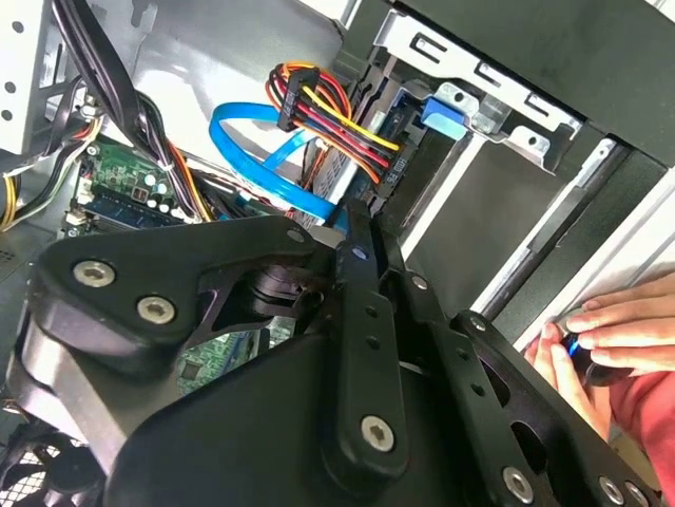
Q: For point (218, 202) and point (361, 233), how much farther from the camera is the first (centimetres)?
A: approximately 13.5 centimeters
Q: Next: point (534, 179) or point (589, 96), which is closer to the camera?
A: point (589, 96)
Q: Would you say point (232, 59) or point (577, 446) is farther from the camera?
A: point (232, 59)
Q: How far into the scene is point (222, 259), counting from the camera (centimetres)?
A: approximately 8.8 centimeters
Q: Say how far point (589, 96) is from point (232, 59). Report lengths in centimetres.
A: approximately 23.0 centimeters
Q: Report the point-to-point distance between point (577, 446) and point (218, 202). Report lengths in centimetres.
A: approximately 23.2 centimeters
